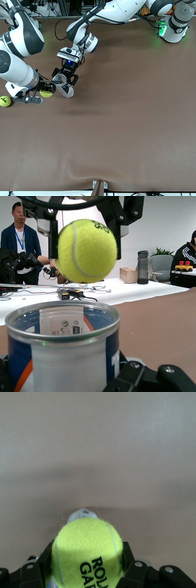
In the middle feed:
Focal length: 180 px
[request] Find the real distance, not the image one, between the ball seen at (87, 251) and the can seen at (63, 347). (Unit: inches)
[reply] around 5.0 in
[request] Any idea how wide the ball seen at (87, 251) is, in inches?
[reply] around 2.7 in
